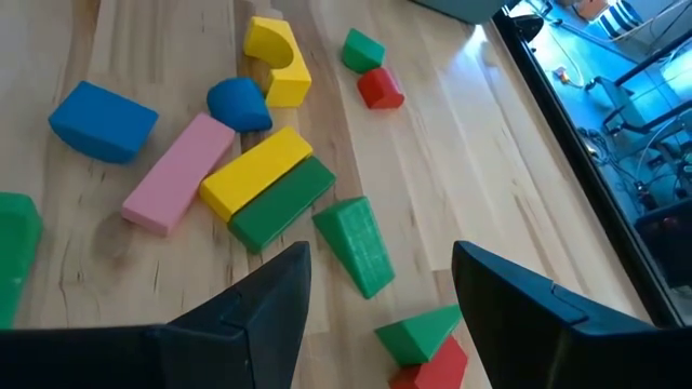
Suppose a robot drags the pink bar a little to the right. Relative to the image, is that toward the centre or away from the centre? toward the centre
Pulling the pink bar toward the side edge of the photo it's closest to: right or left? left
